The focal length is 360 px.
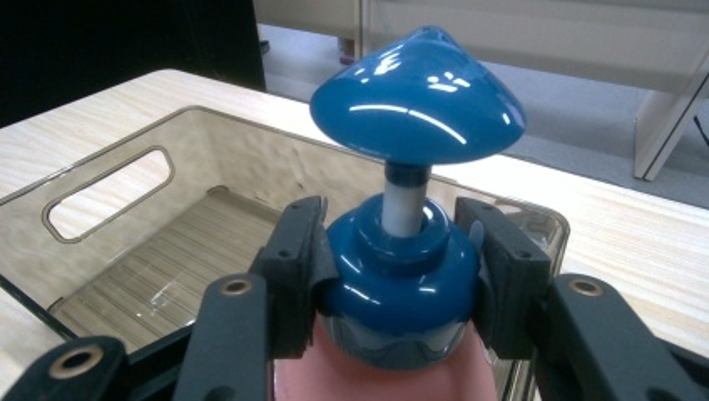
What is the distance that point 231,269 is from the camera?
248mm

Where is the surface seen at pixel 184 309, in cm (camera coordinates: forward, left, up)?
(22.5, 10.5, -6.8)

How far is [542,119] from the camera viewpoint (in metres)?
1.727

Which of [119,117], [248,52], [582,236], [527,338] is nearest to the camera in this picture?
[527,338]

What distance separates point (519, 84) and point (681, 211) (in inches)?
77.89

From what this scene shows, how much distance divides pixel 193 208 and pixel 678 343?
334 mm

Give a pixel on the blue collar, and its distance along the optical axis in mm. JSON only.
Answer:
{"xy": [393, 276], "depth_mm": 74}

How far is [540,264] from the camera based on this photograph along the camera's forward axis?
0.070m

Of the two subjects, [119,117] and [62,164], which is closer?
[62,164]

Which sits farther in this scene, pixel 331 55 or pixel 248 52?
pixel 331 55

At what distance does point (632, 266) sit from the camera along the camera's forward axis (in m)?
0.244

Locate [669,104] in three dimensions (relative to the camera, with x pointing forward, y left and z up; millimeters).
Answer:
(1222, -1069, 325)

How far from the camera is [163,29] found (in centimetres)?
120.0

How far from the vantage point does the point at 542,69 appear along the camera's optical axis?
4.343 ft

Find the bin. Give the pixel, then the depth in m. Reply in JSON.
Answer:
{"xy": [132, 243], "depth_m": 0.260}

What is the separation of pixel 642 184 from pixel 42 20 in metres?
1.927

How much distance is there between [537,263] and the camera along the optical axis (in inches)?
2.75

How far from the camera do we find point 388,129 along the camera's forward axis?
60 mm

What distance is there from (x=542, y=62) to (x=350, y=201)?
4.463 feet
